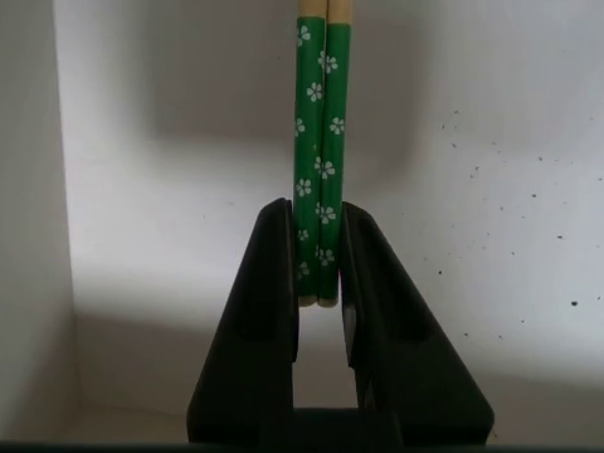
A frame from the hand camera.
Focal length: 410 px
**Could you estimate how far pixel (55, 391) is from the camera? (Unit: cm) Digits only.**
17.9

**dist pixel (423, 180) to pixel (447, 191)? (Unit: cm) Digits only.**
1.1

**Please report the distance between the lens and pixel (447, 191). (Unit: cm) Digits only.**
16.5

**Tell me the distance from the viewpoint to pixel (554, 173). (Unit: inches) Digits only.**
6.4

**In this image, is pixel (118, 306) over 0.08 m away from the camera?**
Yes.

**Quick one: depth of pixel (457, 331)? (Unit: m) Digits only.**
0.189

